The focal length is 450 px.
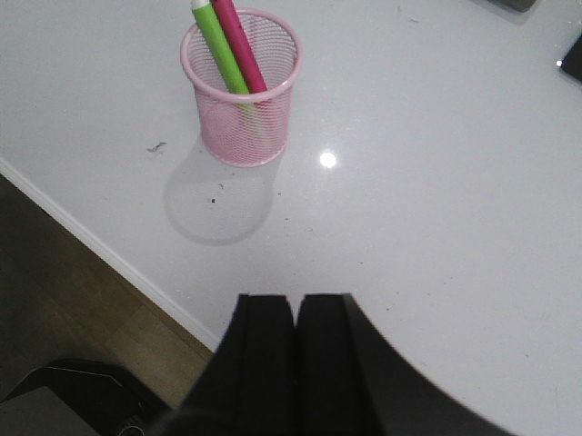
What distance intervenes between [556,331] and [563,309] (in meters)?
0.020

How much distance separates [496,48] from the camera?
19.07 inches

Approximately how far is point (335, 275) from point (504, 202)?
0.171 metres

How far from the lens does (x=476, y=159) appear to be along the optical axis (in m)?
0.422

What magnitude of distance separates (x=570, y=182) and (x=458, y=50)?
17.6 cm

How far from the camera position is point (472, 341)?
13.72 inches

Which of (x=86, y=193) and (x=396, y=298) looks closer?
(x=396, y=298)

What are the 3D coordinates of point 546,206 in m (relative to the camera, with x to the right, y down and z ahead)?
(0.231, -0.001, 0.404)

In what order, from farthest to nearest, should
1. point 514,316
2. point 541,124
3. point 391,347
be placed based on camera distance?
point 541,124
point 514,316
point 391,347

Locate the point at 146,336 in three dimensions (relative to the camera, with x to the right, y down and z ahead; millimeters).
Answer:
(-327, 298, 1041)

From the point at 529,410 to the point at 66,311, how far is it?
1010 mm

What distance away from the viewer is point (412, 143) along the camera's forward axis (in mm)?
425

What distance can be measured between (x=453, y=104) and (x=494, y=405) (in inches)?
10.80

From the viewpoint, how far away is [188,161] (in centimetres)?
40.2

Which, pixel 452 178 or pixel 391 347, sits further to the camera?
pixel 452 178

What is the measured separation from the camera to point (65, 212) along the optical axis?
0.375 meters

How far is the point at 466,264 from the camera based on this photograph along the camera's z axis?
1.233 ft

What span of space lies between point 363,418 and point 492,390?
0.306 metres

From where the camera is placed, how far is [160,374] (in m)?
1.009

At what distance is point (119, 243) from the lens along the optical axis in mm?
366

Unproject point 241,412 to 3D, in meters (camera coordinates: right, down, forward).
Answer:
(-0.008, 0.035, 0.077)

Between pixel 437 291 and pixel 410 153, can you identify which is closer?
pixel 437 291

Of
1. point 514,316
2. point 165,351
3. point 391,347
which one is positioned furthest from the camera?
point 165,351
